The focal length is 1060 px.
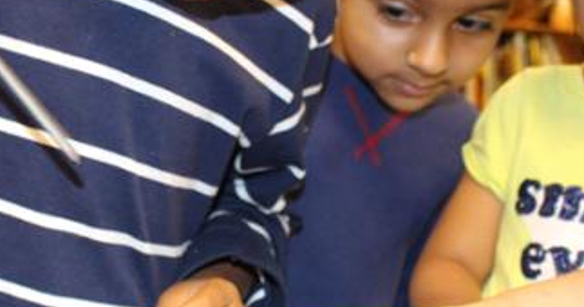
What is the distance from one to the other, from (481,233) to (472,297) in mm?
88

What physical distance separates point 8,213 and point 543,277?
52 centimetres

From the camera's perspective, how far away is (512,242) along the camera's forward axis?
3.49ft

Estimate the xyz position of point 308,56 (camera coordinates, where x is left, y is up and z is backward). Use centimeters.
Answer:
(-1, 9, -95)

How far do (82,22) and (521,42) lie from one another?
8.62ft

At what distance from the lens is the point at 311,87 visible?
100cm

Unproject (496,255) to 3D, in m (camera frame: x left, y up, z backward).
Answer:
(-0.21, -0.10, -1.09)

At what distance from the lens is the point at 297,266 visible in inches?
44.7

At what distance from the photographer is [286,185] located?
0.98 m

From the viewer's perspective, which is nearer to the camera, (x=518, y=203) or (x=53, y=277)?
(x=53, y=277)

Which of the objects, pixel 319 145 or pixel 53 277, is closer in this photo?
pixel 53 277

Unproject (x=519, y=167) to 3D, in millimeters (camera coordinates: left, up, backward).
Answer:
(-230, -14, -1079)

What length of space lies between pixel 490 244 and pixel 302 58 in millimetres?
307

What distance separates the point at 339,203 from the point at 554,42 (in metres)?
2.32

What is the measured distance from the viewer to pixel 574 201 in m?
1.04

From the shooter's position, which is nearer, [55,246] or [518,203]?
[55,246]

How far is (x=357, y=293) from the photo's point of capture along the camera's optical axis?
113cm

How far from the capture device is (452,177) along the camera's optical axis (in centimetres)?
120

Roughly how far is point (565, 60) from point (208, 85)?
94.8 inches

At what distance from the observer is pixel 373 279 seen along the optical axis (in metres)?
1.14

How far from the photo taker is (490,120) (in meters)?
1.13
